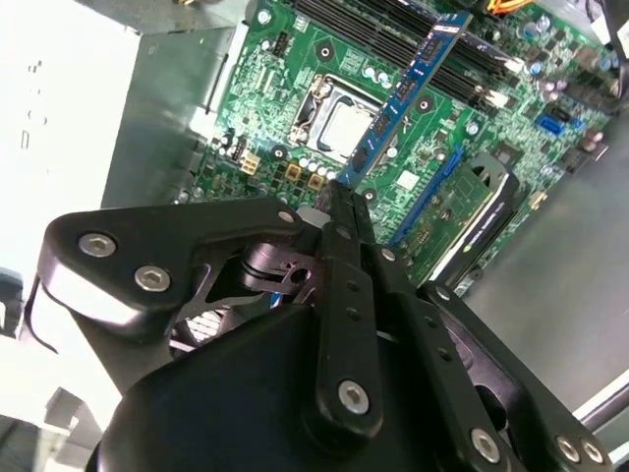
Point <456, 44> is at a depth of 9.4 inches.
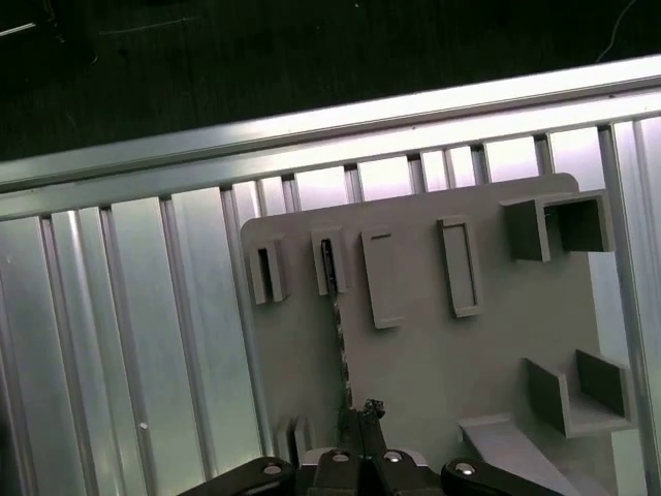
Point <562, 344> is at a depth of 9.8 inches.
